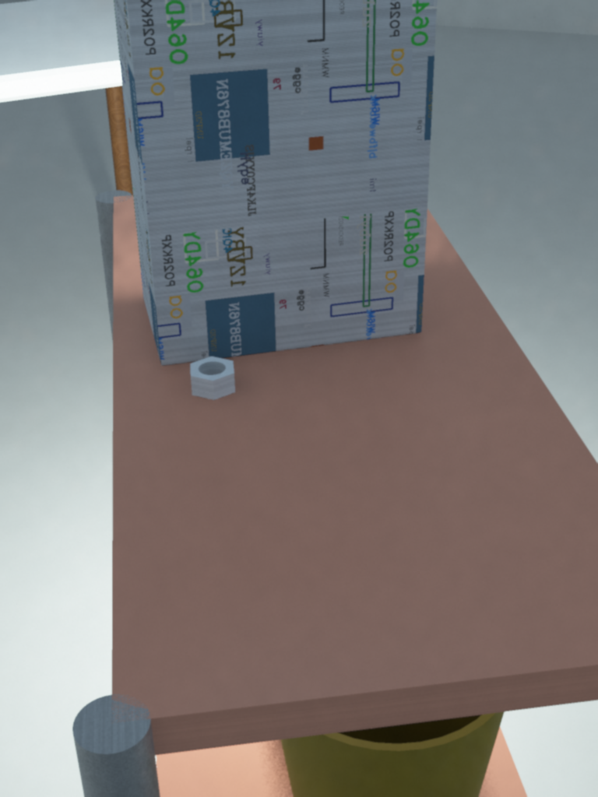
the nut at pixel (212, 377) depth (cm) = 39.9
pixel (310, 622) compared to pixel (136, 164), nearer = pixel (310, 622)
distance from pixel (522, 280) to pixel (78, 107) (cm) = 141.0
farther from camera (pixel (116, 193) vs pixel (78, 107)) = pixel (78, 107)
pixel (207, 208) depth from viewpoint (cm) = 39.6
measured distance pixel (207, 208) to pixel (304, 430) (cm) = 8.8
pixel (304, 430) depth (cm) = 38.4
